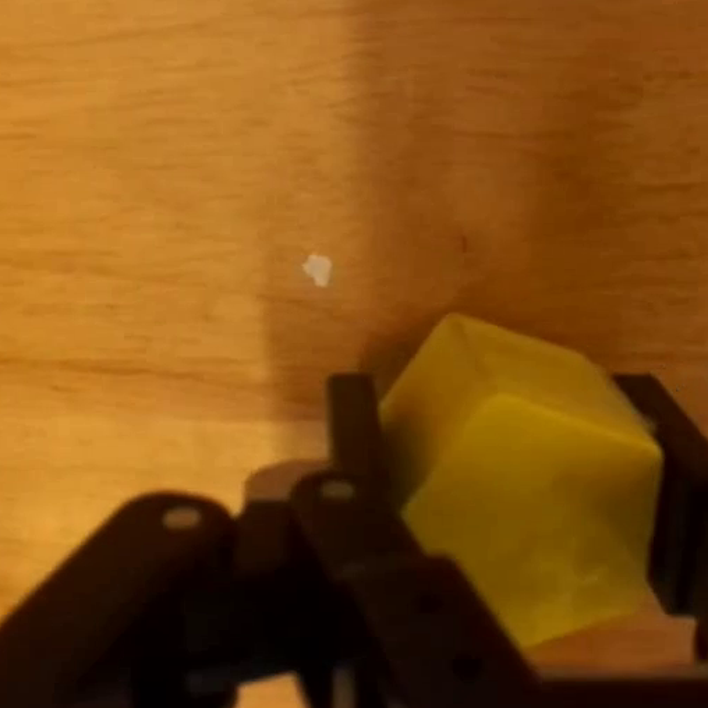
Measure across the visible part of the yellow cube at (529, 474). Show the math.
Actual size ≈ 5.0 cm
Edges: (415, 355), (645, 595)
Apparent size = √((645 − 415)² + (595 − 355)²) = 332 px
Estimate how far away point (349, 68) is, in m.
0.171
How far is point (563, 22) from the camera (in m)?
0.163
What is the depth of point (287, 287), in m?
0.185
